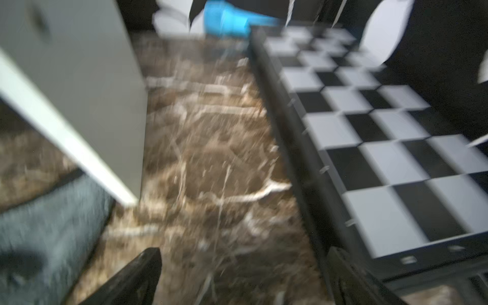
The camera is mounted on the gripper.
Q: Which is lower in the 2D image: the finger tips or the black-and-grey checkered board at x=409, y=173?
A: In the 2D image, the finger tips appear lower than the black-and-grey checkered board at x=409, y=173.
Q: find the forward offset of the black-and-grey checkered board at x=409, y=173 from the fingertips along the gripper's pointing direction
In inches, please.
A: The along-axis distance from the fingertips to the black-and-grey checkered board at x=409, y=173 works out to 2.5 inches.
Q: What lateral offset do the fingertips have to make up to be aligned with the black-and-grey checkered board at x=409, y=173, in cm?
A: The side-to-side move that centers the gripper on the black-and-grey checkered board at x=409, y=173 is 13.7 centimeters to the right.
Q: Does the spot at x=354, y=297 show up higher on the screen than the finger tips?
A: No.
